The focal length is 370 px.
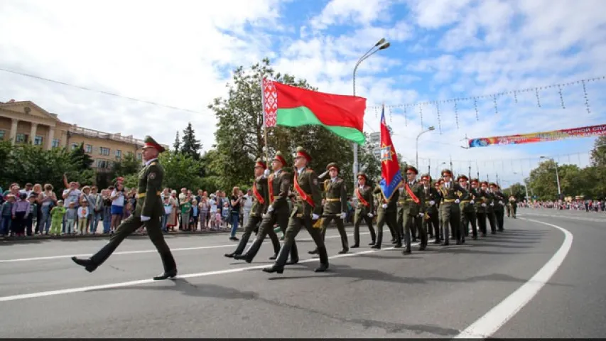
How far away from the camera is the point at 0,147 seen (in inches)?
1328

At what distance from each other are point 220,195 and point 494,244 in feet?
39.0

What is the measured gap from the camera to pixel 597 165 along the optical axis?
71.2m

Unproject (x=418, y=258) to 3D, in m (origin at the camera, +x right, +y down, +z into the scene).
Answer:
(2.32, 1.78, 7.49)

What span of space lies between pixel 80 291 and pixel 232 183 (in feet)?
79.7

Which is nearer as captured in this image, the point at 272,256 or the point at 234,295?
the point at 234,295

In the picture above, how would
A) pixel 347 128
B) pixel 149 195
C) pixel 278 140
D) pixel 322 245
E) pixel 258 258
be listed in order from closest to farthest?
pixel 149 195 → pixel 322 245 → pixel 258 258 → pixel 347 128 → pixel 278 140

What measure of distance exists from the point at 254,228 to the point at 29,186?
9283mm

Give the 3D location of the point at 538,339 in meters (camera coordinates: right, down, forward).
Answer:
(1.94, 1.40, 3.07)

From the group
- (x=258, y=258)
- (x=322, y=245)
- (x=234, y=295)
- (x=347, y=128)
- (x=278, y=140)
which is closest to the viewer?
(x=234, y=295)

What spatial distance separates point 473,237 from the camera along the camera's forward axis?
11766 millimetres

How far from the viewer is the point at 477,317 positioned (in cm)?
362

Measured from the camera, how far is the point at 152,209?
5164mm

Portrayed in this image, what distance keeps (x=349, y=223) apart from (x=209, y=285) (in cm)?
1905

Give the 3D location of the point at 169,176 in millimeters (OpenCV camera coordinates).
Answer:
(-17012, 769, 47281)

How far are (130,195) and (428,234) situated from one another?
37.0 ft

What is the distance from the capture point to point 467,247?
9.41 metres

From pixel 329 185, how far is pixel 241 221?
926 cm

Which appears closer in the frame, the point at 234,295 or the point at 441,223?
the point at 234,295

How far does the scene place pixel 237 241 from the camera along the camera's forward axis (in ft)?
35.4

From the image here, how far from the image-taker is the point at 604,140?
224 feet

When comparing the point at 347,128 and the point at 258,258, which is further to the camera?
the point at 347,128

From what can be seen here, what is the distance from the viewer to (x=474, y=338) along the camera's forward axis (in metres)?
3.07
